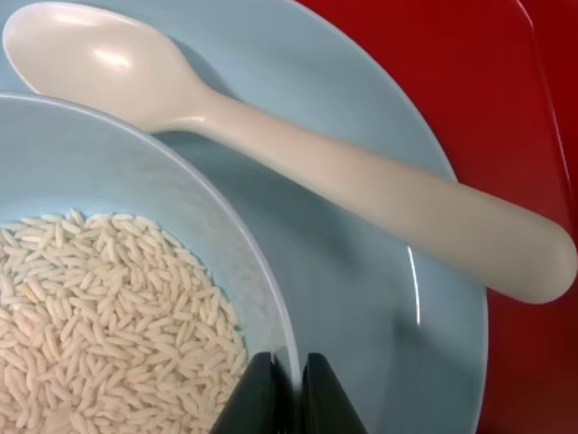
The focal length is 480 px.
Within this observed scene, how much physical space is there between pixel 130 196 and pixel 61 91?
0.03 metres

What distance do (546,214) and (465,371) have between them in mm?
64

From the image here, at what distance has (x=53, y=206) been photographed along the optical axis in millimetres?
122

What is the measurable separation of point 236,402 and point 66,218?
0.08 m

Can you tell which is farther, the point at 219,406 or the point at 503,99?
the point at 503,99

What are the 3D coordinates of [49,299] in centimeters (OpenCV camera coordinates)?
(-6.0, 2.1, 12.1)

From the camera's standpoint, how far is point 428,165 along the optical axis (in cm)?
12.3

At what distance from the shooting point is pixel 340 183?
11.8 cm

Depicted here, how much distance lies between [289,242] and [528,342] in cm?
8.2

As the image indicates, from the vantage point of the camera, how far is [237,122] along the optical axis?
0.400 ft

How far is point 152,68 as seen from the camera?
0.401 feet

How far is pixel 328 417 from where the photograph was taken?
6.8 cm

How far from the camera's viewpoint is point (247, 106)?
0.12 meters

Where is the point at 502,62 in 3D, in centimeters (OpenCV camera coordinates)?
(7.1, -5.2, 15.7)

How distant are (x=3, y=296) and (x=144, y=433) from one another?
0.161 feet

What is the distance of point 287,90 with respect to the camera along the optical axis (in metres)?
0.13

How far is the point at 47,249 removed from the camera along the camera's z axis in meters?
0.12

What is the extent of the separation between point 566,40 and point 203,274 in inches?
5.31

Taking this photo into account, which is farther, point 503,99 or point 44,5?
point 503,99

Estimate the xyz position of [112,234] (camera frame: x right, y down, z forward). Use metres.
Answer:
(-0.046, 0.005, 0.124)

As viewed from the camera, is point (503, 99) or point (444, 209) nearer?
point (444, 209)
